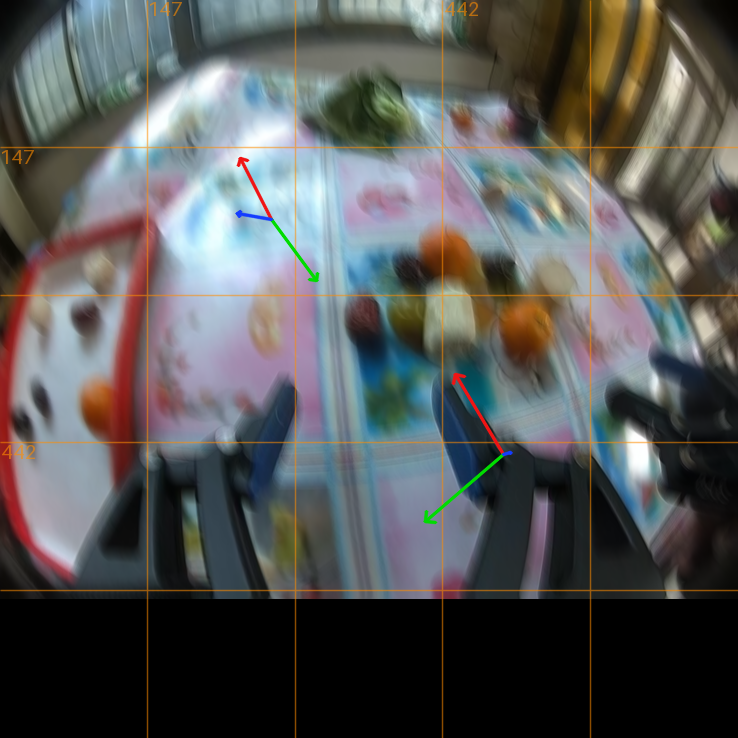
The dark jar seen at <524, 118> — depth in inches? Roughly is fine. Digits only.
12
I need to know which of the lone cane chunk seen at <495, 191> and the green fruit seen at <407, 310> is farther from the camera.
lone cane chunk
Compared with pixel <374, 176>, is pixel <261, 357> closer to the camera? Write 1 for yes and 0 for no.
1
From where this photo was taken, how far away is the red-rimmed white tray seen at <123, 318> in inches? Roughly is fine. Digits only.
5
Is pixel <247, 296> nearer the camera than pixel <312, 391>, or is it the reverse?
pixel <312, 391>
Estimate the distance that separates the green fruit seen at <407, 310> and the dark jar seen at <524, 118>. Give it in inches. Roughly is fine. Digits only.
16
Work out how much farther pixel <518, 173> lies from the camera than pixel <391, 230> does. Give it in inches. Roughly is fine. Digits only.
3
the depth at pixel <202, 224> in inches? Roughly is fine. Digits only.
9
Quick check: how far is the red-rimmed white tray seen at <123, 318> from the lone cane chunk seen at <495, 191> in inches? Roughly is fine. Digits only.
12
